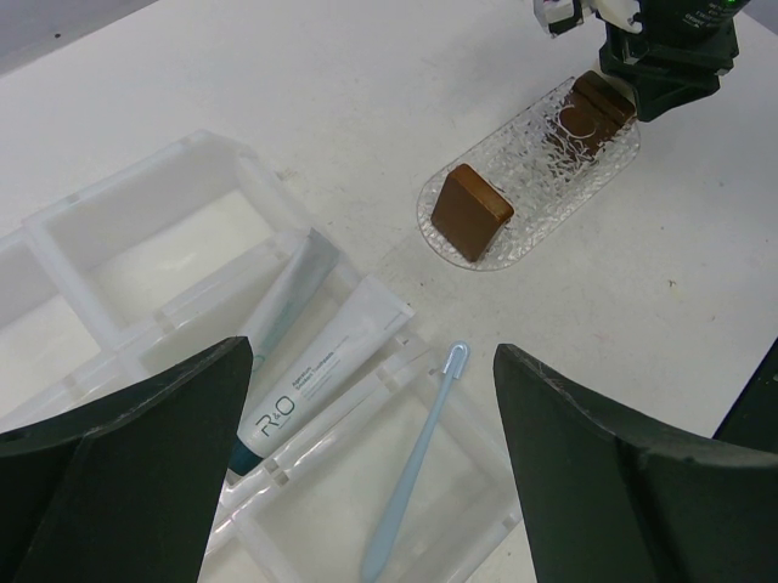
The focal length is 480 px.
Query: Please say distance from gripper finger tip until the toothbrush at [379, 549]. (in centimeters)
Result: roughly 25.0 cm
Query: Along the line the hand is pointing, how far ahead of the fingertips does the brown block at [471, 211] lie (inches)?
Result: roughly 8.6 in
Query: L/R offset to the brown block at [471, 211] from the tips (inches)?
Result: 2.8 in right
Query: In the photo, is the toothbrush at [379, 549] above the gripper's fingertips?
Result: no
